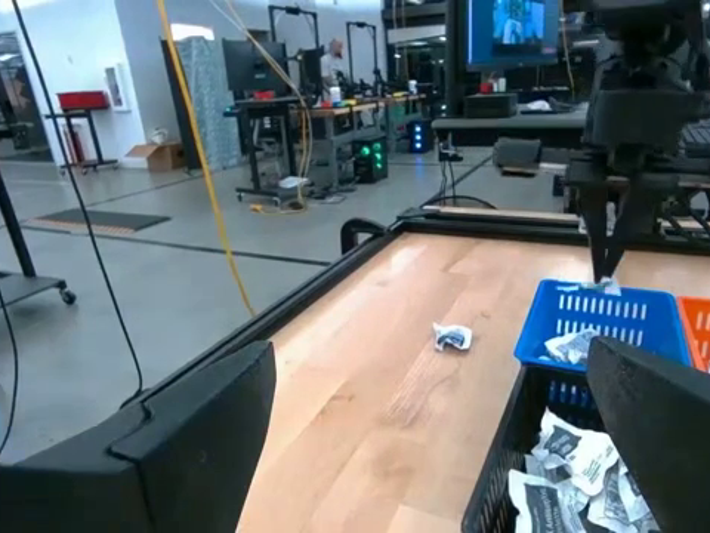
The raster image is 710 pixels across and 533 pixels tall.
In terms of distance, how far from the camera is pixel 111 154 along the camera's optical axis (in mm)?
4890

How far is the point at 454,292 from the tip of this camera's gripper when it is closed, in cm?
49.1

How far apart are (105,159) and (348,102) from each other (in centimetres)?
267.0

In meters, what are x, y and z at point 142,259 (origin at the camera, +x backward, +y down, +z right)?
(-2.850, -0.037, -1.227)

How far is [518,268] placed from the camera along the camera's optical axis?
0.640 meters

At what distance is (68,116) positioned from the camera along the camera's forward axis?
4.544m

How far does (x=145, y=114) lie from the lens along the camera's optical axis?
4.667m

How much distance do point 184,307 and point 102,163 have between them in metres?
3.405

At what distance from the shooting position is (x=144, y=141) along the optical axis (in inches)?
185.37

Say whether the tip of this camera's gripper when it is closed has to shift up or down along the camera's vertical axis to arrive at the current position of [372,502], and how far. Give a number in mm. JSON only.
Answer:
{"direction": "down", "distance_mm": 132}

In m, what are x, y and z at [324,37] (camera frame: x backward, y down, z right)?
(-4.352, -2.062, -0.269)

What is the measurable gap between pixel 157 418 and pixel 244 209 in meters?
3.713

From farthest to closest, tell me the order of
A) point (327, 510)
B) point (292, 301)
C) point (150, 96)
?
point (150, 96) → point (292, 301) → point (327, 510)

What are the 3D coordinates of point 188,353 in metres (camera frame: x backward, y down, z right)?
(-1.858, 0.331, -0.631)

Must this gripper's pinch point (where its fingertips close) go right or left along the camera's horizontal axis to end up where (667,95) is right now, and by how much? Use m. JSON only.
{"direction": "right", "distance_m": 0.171}

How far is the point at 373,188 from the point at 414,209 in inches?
122.12

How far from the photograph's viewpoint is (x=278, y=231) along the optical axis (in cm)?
310.5

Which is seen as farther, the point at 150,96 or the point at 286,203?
the point at 150,96

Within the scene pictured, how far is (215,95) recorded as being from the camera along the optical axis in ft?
13.817

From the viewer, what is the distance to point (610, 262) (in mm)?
344

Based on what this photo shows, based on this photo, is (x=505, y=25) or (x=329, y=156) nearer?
(x=505, y=25)

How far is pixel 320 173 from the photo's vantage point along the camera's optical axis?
3987 millimetres

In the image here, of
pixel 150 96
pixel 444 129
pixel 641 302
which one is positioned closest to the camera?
pixel 641 302

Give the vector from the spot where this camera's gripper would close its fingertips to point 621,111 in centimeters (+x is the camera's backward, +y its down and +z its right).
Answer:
(-17.9, -11.7, 15.0)

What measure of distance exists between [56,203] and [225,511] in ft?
15.302

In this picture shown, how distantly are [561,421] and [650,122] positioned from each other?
0.196 m
